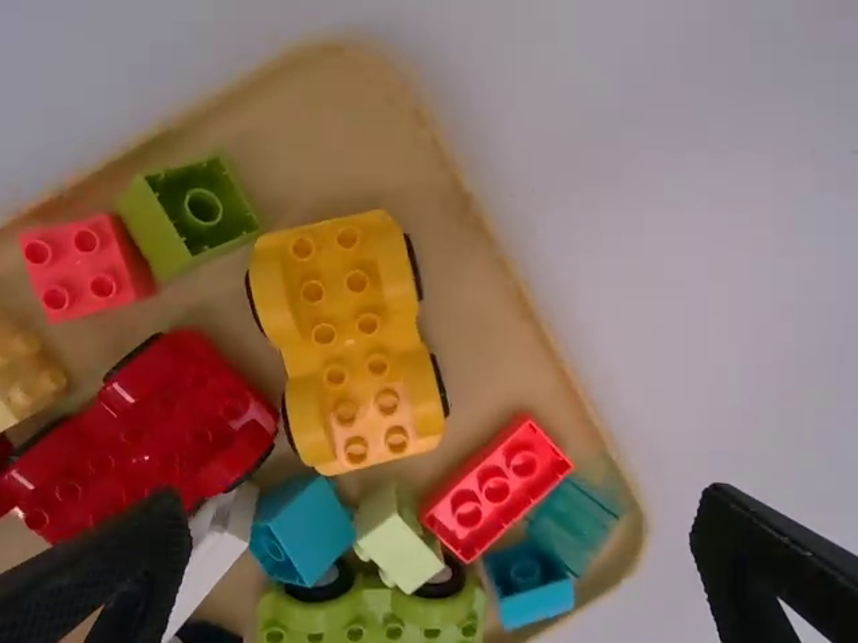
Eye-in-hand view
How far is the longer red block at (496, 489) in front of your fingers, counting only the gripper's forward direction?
0.104 m

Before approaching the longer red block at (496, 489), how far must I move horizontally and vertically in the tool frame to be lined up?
0.024 m right, then 0.092 m down

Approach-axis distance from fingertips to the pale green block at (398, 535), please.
0.078 m

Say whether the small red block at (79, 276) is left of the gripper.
yes

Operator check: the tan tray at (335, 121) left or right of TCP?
left

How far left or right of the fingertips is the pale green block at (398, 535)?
0.017 m left

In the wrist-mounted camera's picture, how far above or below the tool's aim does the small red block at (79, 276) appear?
0.007 m up

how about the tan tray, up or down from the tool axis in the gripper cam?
up

